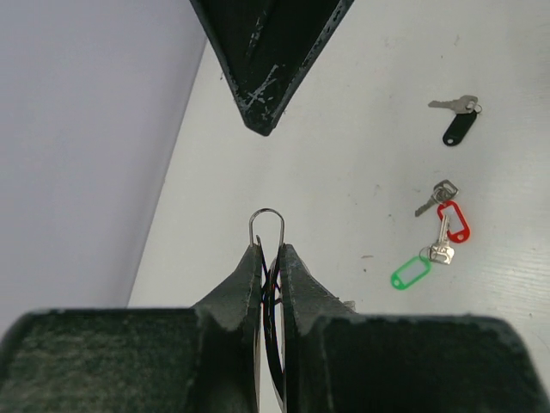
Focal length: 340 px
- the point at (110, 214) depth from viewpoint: 66 cm
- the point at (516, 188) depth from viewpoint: 34 cm
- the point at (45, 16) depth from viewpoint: 56 cm
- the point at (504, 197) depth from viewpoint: 34 cm
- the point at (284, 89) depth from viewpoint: 15 cm
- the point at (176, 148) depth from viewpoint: 72 cm
